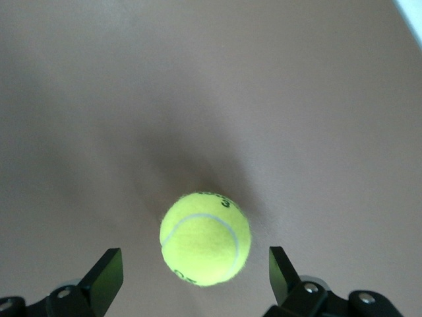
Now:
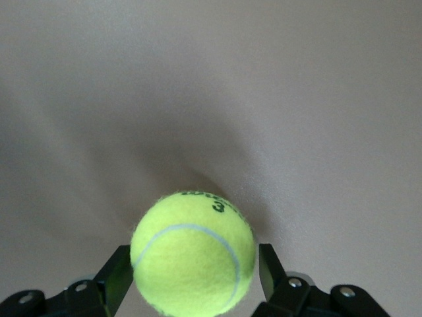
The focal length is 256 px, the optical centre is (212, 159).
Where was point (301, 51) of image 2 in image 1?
[293, 93]
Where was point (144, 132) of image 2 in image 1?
[172, 146]
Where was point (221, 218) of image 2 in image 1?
[227, 211]
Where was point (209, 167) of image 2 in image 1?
[219, 175]
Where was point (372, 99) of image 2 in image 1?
[345, 131]
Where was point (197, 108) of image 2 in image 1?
[213, 130]
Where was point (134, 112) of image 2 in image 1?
[165, 130]
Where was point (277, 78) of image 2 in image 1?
[274, 112]
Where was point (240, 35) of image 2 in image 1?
[248, 78]
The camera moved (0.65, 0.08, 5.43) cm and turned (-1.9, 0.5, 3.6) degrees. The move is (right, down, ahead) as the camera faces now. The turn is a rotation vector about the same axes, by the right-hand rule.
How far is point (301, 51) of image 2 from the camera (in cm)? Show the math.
In image 1: (293, 93)
Lens distortion: small
With the camera's turn undone = (293, 93) rotated by (1.9, -0.5, -3.6) degrees = (287, 79)
Parallax in y = 79 - 51 = 28 px
Pixels from centre = 79 - 159 = -80 px
Depth = (focal length × move down - pixels from centre × move ahead) / parallax = (256 × 0.08 - (-80) × 5.43) / 28 = (20.48 - (-434.4)) / 28 = 454.88 / 28 = 16.2 cm
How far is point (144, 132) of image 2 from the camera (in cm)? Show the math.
In image 1: (172, 146)
Lens distortion: small
With the camera's turn undone = (172, 146) rotated by (1.9, -0.5, -3.6) degrees = (169, 140)
Parallax in x = 169 - 144 = 25 px
Pixels from centre = 169 - 212 = -43 px
Depth = (focal length × move right - pixels from centre × move ahead) / parallax = (256 × 0.65 - (-43) × 5.43) / 25 = (166.4 - (-233.49)) / 25 = 399.89 / 25 = 16.0 cm
